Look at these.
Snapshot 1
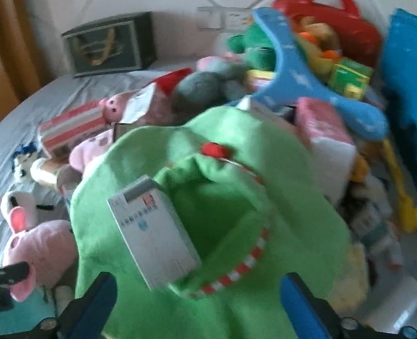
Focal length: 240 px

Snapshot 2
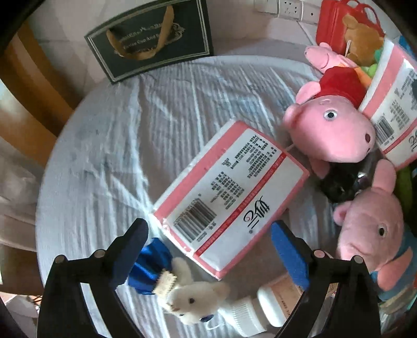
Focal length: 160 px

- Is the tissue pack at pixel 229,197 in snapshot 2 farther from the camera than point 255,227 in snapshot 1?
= No
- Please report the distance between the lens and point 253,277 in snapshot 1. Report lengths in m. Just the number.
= 0.13
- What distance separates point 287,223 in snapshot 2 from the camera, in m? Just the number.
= 0.15
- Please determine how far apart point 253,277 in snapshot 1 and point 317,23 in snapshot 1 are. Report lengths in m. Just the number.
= 0.50
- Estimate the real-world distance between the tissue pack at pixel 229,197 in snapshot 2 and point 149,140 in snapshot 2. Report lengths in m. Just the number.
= 0.17
